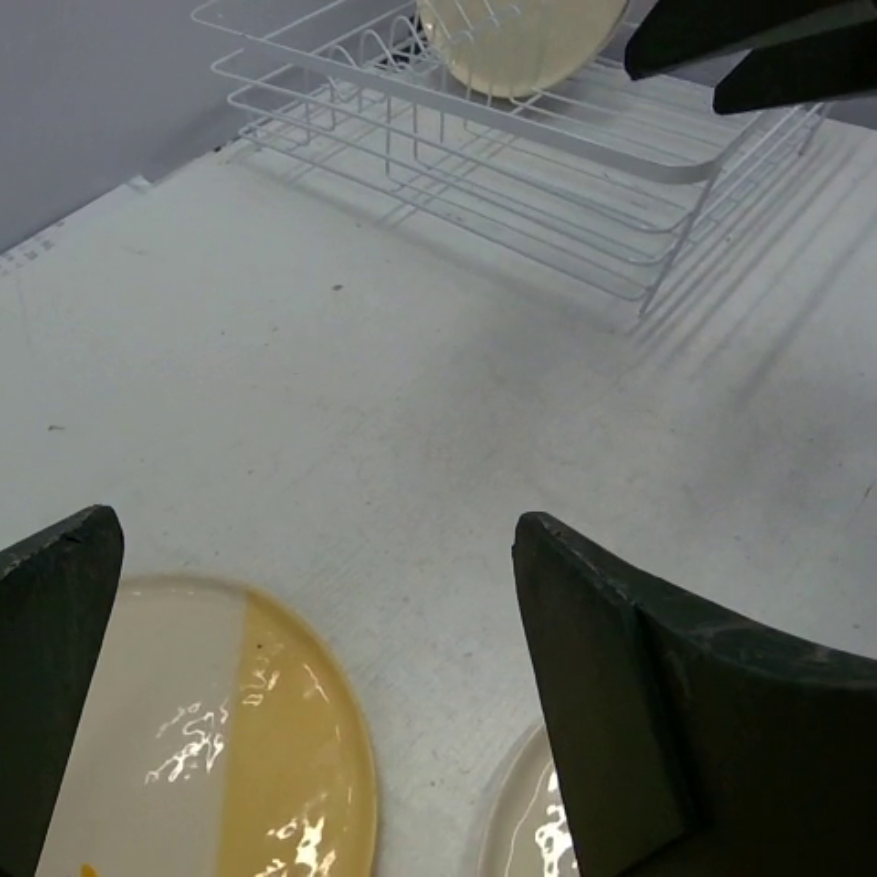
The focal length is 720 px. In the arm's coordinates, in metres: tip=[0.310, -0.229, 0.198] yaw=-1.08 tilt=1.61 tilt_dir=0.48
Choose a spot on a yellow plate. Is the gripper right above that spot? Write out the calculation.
Yellow plate: pixel (220, 762)
Where the gripper would land: (368, 788)
Gap right in the image ≈ -0.063 m
Gap up in the image ≈ 0.013 m
Image right, in the arm's axes = (cos(yaw), sin(yaw)) = (cos(-1.08), sin(-1.08)) = (0.471, -0.882)
Image up, in the arm's axes = (-sin(yaw), cos(yaw)) = (0.882, 0.471)
Move = gap right × image right + gap up × image up = -0.063 × (0.471, -0.882) + 0.013 × (0.882, 0.471) = (-0.018, 0.062) m
Goal = tip + move = (0.310, -0.229) + (-0.018, 0.062) = (0.292, -0.167) m
Distance to move = √((-0.018)² + 0.062²) = 0.065 m
Lined up (within 0.02 m)? 0.065 ≥ 0.02, so no
